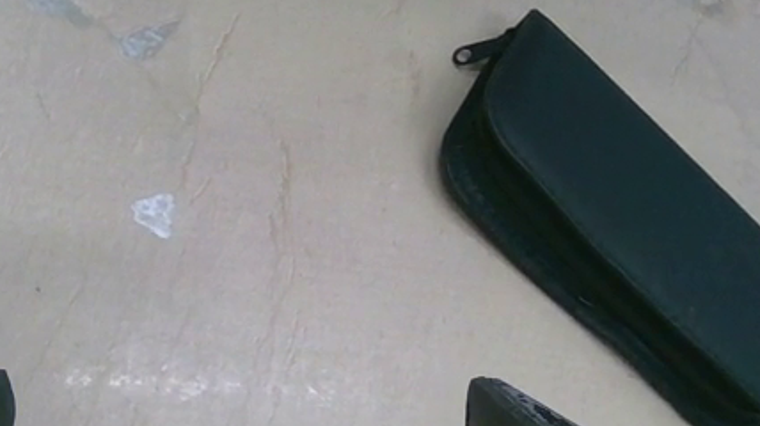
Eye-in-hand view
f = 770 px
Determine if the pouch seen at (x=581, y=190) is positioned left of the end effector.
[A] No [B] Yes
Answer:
A
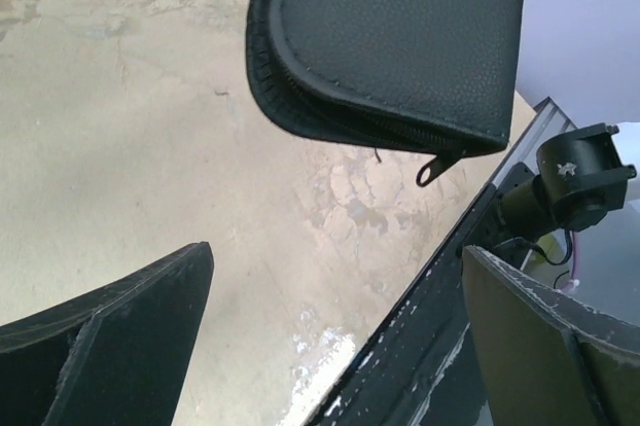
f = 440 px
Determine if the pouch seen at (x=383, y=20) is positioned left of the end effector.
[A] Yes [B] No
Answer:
B
